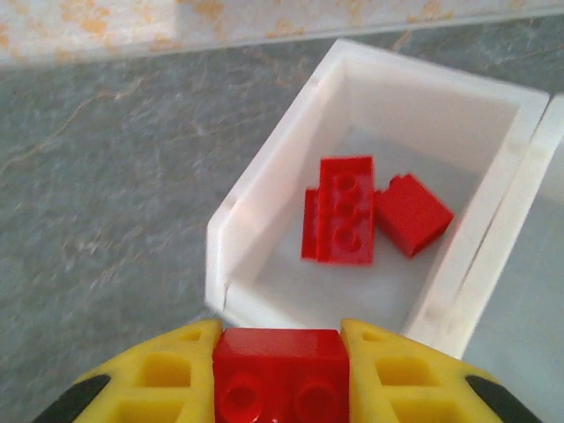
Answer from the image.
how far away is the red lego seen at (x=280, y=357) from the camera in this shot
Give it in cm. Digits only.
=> 6.7
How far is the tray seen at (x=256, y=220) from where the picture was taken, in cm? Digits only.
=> 20.8
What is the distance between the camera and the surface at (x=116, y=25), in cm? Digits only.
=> 37.7
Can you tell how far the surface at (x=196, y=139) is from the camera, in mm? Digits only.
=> 312
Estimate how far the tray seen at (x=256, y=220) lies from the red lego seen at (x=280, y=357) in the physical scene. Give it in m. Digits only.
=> 0.144
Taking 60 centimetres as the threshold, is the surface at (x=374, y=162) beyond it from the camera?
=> No.
